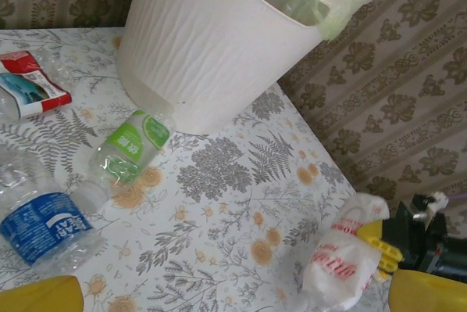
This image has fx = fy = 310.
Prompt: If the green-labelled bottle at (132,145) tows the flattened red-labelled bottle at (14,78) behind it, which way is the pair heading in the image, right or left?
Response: Right

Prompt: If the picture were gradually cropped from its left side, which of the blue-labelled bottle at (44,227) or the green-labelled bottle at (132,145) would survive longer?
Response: The green-labelled bottle

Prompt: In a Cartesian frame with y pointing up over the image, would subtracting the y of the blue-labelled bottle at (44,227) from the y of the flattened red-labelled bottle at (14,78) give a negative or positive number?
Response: Positive

